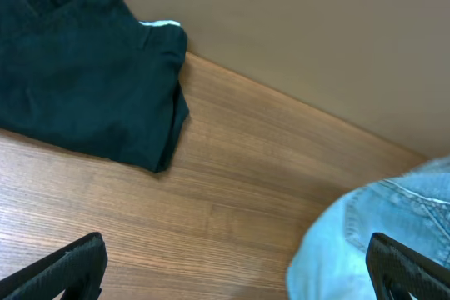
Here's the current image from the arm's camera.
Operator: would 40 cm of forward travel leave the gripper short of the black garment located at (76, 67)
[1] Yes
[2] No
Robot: [2]
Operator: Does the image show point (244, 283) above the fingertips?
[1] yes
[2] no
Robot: [2]
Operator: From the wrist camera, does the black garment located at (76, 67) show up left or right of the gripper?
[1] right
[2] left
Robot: [2]
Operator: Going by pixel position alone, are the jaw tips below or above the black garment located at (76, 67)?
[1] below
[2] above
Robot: [1]
